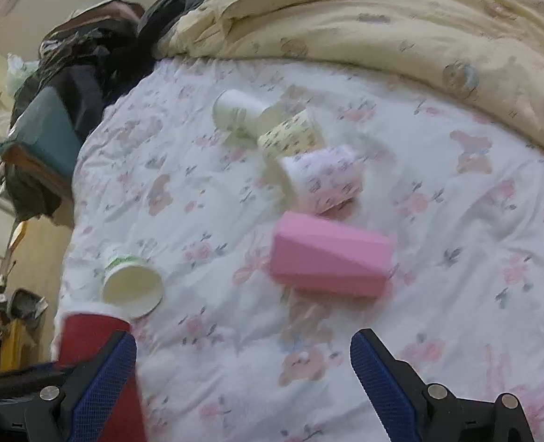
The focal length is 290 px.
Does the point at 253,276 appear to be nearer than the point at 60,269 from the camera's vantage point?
Yes

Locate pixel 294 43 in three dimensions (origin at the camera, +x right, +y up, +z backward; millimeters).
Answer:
(46, 307, -430)

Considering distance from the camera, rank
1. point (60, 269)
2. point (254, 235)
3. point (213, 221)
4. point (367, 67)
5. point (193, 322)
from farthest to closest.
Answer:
point (60, 269)
point (367, 67)
point (213, 221)
point (254, 235)
point (193, 322)

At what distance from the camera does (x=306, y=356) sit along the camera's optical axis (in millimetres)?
227

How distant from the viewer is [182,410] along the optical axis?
0.229 meters

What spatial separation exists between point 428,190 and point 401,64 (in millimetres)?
193

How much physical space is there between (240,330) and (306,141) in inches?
8.05

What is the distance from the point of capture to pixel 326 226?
23.3 centimetres

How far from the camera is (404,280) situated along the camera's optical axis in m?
0.232

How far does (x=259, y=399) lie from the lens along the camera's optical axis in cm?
21.6

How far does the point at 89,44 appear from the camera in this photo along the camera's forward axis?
0.711m

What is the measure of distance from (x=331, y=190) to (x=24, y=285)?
2.138 meters

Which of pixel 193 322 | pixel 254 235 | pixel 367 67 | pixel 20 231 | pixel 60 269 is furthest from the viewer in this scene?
pixel 20 231

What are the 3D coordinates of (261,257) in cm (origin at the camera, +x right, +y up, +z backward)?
(-1.1, -3.7, -29.6)

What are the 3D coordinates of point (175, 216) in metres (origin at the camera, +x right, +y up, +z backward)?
(-0.130, 0.007, -0.376)

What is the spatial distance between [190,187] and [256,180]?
10.2 cm

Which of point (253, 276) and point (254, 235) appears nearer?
point (253, 276)

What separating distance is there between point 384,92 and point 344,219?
0.670 ft

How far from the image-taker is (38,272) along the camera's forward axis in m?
1.376

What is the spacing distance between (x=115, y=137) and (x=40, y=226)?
174.7cm

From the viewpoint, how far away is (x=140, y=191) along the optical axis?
0.432m

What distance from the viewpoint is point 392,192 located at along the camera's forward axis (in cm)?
27.6

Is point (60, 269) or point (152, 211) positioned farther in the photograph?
point (60, 269)
